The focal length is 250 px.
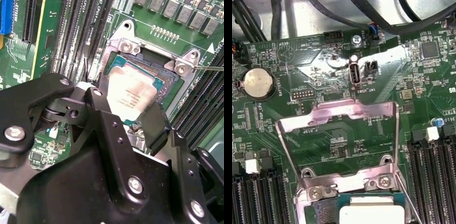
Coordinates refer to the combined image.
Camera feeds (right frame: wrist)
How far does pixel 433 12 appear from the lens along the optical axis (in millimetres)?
196

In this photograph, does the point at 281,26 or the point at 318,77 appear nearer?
the point at 318,77

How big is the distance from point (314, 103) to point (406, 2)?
4.17 inches

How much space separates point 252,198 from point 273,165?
0.03 metres

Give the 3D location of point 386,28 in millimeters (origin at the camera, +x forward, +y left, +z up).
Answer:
(158, -27, 53)

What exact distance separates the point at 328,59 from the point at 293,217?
111 mm

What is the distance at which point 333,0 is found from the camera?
0.20 meters

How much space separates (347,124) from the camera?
6.80 inches

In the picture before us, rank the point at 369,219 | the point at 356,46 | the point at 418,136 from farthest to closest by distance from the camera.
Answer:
the point at 356,46 → the point at 418,136 → the point at 369,219

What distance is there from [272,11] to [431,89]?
136 mm

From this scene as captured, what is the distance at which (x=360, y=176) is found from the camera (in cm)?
16.0

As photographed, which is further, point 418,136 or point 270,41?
point 270,41

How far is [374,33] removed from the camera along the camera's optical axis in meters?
0.16

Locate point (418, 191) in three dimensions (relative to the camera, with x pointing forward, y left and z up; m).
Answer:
(0.163, -0.051, -0.055)

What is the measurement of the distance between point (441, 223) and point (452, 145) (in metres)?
0.05

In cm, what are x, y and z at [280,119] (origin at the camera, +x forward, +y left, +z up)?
(17.4, 4.4, -0.5)

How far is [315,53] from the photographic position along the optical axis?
0.586 feet

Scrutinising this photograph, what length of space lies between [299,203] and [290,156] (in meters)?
0.03

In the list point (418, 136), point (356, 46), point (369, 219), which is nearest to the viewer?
point (369, 219)

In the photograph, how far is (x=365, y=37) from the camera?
0.587 ft

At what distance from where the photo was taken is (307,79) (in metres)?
0.18

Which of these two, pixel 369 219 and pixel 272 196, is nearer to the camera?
pixel 369 219

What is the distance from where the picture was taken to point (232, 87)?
6.94 inches
